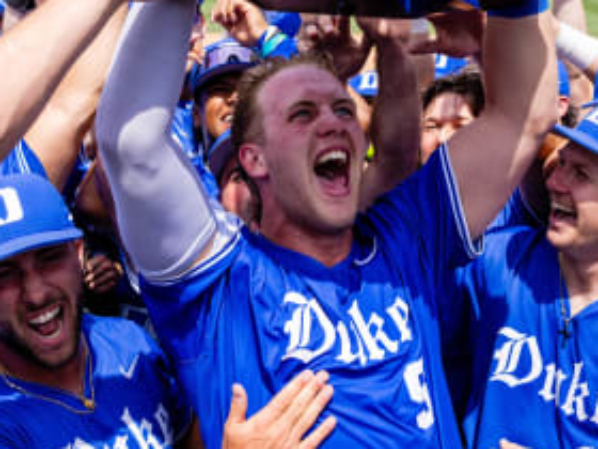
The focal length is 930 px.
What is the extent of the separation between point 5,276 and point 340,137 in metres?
0.96

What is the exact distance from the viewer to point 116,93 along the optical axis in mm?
2198

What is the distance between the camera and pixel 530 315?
114 inches

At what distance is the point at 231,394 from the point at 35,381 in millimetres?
533

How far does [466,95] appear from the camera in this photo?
14.5 feet

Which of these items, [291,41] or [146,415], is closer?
[146,415]

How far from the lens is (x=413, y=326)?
2.51 m

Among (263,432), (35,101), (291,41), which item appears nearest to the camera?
(35,101)

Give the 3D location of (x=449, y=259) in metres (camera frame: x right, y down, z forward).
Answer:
(0.44, 0.10, 2.72)

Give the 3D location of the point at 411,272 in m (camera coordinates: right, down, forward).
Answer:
(0.31, 0.13, 2.59)

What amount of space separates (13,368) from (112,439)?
0.32 metres

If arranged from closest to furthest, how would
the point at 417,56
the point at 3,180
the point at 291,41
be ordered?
1. the point at 3,180
2. the point at 417,56
3. the point at 291,41

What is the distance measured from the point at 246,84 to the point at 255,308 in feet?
2.35

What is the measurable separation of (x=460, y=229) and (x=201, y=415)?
883 millimetres

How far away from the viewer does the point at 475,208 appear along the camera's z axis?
106 inches

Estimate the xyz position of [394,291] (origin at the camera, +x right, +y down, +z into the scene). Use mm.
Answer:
(254, 176, 2519)

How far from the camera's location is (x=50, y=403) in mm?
2426

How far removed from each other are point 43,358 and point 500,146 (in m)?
1.40

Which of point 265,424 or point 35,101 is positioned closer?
point 35,101

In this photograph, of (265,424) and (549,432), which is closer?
(265,424)

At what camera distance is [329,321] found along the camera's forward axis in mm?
2397

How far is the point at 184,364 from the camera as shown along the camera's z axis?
2.45m

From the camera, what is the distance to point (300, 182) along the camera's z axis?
247cm
